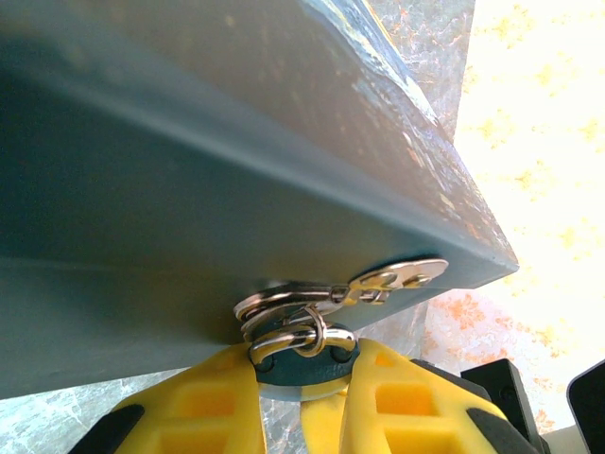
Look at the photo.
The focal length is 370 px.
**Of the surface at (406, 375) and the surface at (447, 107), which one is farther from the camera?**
The surface at (447, 107).

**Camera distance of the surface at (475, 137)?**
About 55.7 centimeters.

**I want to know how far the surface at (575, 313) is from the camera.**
About 49.2 centimeters.

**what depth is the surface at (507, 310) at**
About 54.1 centimeters.

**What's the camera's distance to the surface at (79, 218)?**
About 3.8 centimeters.

